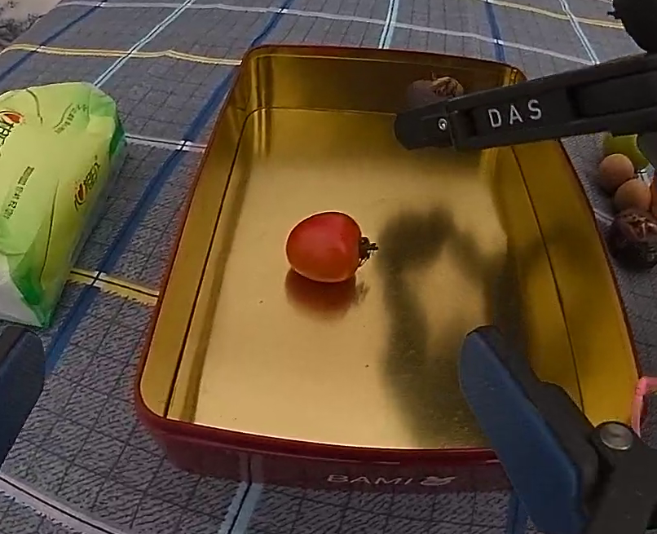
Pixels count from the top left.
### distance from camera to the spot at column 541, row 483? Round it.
approx. 8 centimetres

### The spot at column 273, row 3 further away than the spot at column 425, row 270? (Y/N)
Y

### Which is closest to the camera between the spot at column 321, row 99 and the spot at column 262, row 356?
the spot at column 262, row 356

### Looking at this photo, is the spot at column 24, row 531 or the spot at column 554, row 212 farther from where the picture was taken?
the spot at column 554, row 212

